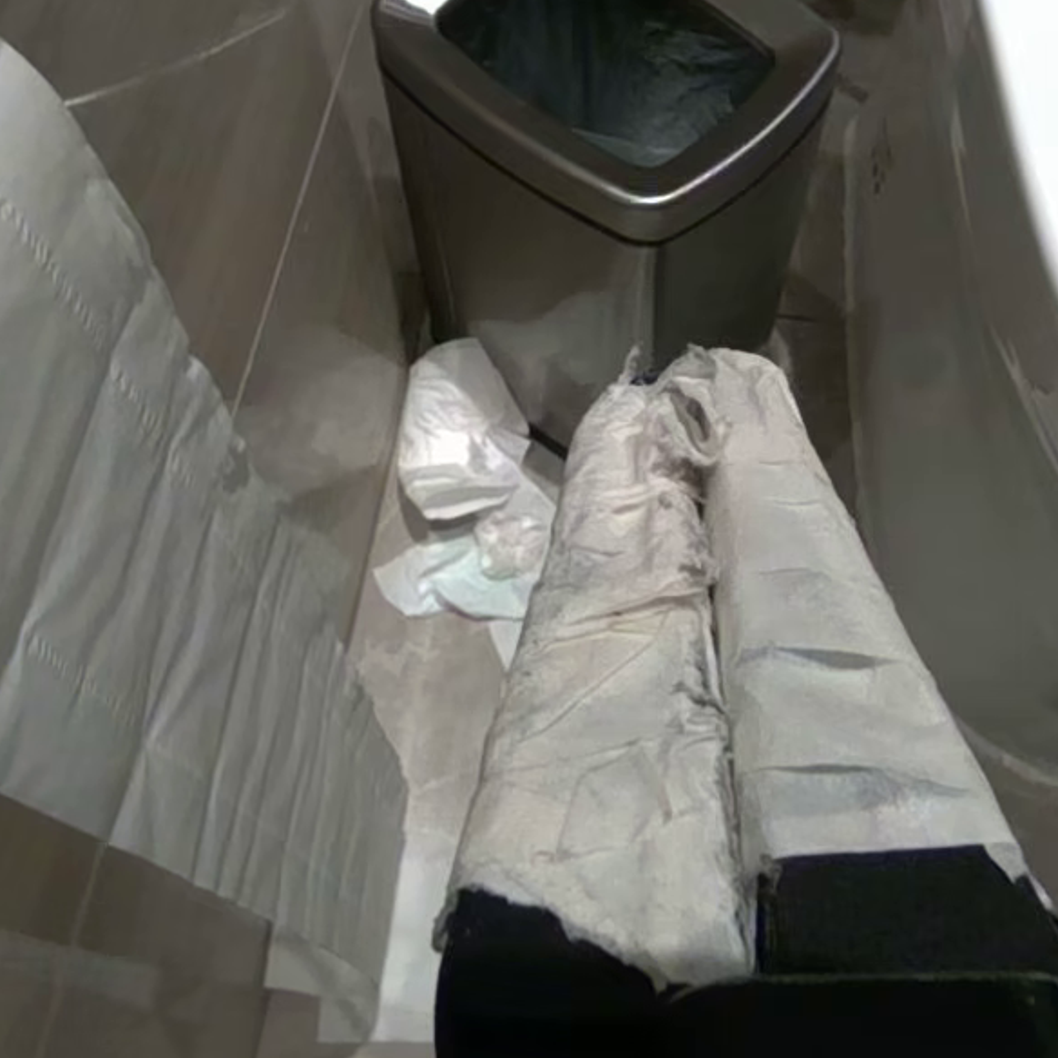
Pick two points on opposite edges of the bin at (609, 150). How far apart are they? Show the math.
Physical span ≈ 24.8 cm
Edge pixels: (406, 193), (825, 105)
Apparent span = sqrt((825 - 406)^2 + (193 - 105)^2) = 428 px
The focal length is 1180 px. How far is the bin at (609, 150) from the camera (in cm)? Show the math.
Depth = focal length * physical span / apparent span = 1180 * 24.8 / 428 = 68.4 cm
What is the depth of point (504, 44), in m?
0.694
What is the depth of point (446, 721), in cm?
75.8
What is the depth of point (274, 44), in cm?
54.8
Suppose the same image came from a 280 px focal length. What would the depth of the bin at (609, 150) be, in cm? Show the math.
Depth = focal length * physical span / apparent span = 280 * 24.8 / 428 = 16.2 cm
